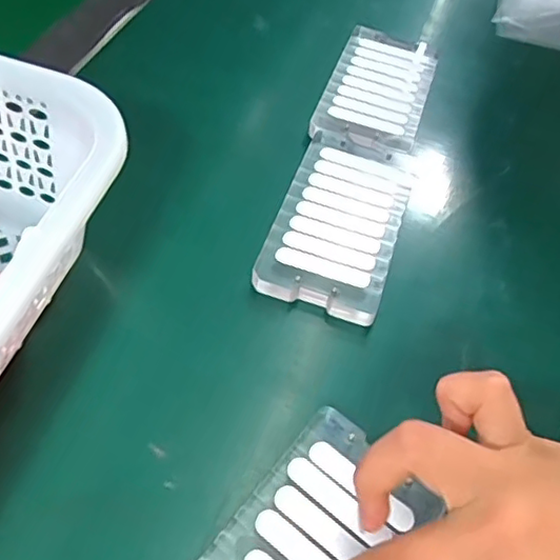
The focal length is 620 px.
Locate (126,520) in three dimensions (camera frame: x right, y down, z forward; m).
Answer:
(-0.063, 0.099, 0.267)

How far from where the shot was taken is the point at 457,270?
34.5 cm

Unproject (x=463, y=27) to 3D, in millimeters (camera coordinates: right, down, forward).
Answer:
(150, -205, 483)

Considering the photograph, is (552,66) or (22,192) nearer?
(22,192)

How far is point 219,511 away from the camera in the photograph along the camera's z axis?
0.268 metres

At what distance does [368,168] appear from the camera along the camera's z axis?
1.221 feet

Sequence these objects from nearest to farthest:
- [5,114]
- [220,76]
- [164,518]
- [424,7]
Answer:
[164,518] → [5,114] → [220,76] → [424,7]

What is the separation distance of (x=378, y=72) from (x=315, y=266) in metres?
0.176

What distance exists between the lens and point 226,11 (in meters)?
0.477

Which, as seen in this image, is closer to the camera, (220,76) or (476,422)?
(476,422)

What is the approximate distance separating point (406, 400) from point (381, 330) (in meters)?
0.042

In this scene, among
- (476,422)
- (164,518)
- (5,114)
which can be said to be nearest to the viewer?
(476,422)

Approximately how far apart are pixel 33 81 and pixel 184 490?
0.198 metres

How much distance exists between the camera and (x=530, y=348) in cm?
32.3

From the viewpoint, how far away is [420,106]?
40.5 cm

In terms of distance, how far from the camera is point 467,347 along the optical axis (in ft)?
1.041

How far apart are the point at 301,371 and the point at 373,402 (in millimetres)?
39

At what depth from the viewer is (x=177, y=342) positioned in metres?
0.319

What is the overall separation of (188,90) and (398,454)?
12.36 inches

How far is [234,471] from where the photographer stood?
278 millimetres

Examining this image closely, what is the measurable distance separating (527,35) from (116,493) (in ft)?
1.466

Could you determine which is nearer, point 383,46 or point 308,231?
point 308,231

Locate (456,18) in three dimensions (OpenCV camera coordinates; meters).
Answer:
(0.145, -0.215, 0.486)
